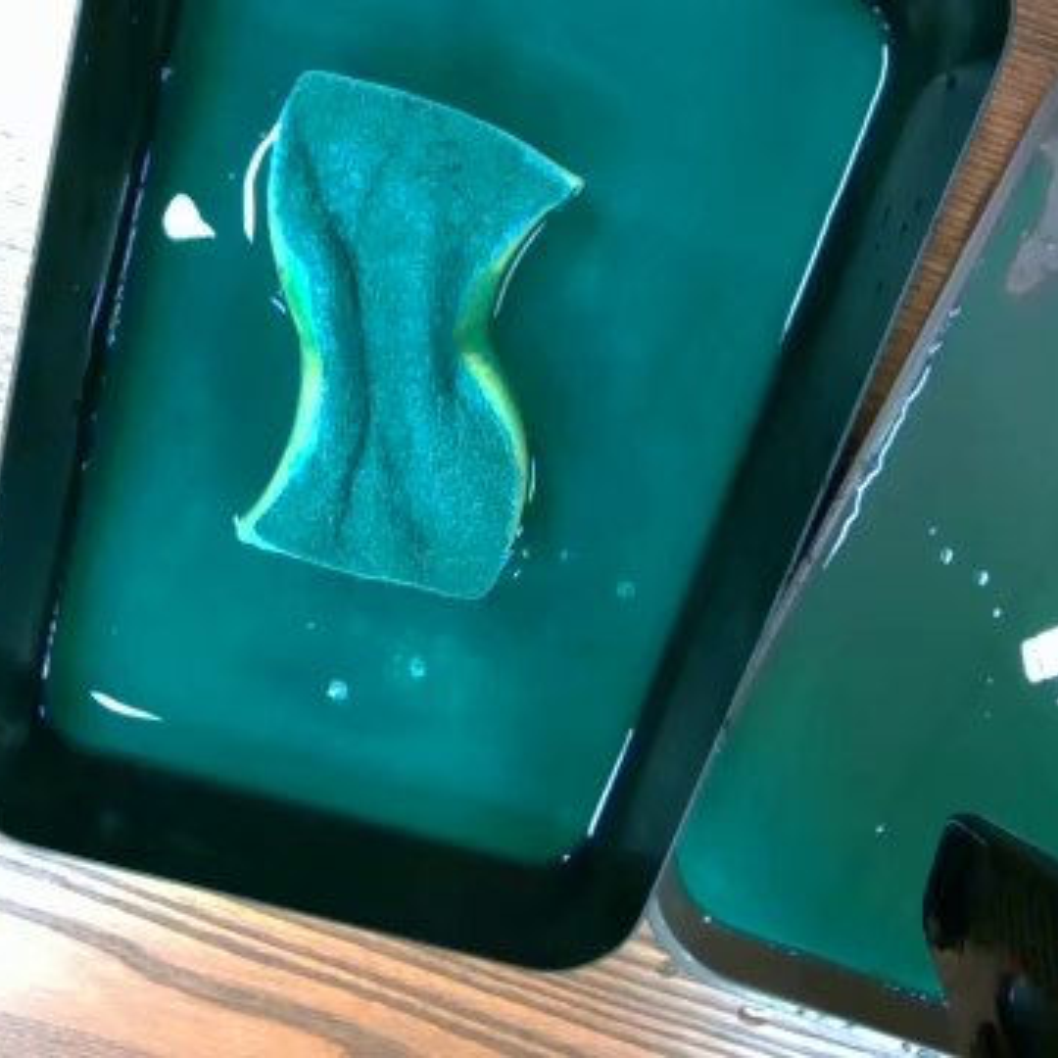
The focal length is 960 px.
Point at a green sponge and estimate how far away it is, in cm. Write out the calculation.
Location: (415, 195)
Edges: (357, 574), (437, 105)
Apparent size = √((437 − 357)² + (574 − 105)²) = 476 px
True size ≈ 11.0 cm
Distance from the camera = focal length × true size / apparent size = 960 × 11.0 / 476 = 22.2 cm
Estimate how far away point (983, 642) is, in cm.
27.6
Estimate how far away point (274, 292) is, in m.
0.25
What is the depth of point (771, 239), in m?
0.24
